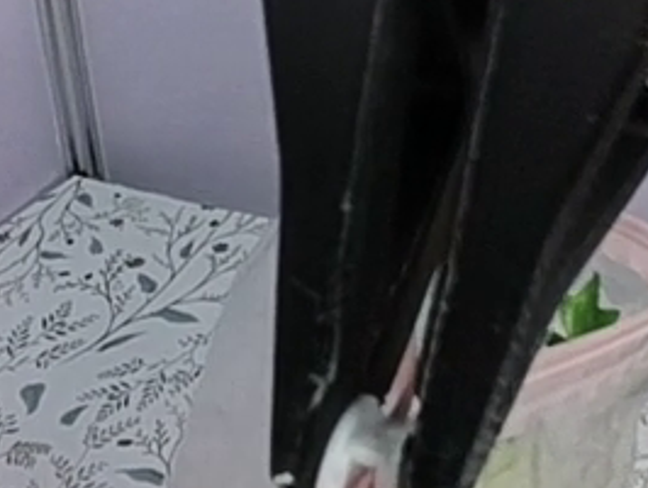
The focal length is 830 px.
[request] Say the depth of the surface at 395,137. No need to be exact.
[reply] 3 in from the camera.
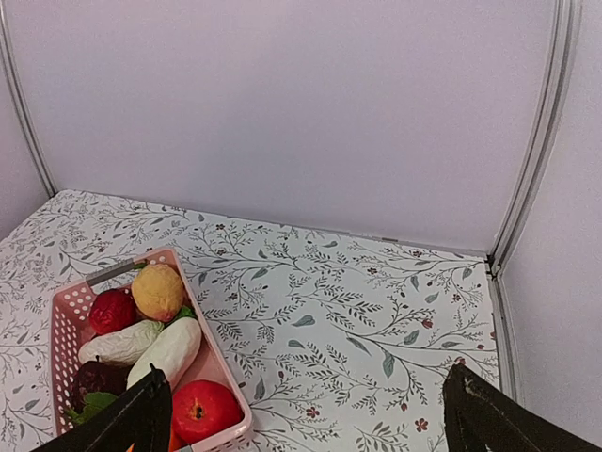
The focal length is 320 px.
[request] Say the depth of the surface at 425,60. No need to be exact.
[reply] 15 in from the camera.
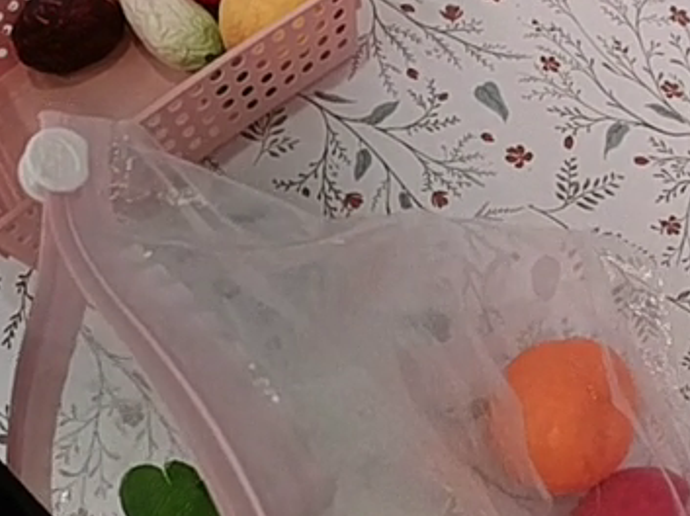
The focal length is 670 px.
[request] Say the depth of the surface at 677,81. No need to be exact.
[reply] 17 in from the camera.
